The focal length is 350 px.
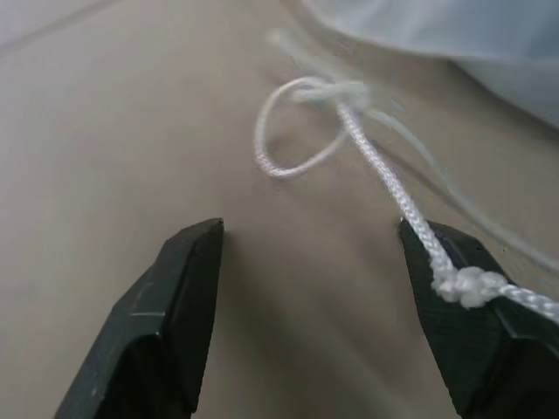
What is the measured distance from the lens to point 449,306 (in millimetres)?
70

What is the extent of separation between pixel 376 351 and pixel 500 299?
37mm

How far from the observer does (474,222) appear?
0.354 feet

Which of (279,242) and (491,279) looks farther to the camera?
(279,242)

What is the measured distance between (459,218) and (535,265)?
25mm

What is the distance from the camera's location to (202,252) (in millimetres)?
78

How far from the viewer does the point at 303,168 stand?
11.3cm

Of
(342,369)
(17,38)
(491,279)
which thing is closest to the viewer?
(491,279)

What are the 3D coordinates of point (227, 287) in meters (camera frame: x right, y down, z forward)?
(-0.015, 0.022, 0.098)

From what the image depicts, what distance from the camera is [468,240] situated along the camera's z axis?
2.93 inches

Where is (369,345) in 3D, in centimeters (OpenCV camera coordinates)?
(2.4, 3.5, 9.0)

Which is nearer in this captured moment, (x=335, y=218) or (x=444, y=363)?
(x=444, y=363)

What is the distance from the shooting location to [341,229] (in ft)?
0.347

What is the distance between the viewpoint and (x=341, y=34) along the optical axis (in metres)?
0.139

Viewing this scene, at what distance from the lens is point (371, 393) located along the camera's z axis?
83mm

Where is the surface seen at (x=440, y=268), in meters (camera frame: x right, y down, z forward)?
(0.034, 0.012, 0.072)

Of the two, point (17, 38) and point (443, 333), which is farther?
point (17, 38)

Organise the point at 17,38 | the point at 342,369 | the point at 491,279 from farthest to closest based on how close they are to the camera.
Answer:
the point at 17,38
the point at 342,369
the point at 491,279

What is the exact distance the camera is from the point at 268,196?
0.111 metres

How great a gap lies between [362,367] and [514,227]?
0.216 ft

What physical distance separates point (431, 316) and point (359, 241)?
0.033m
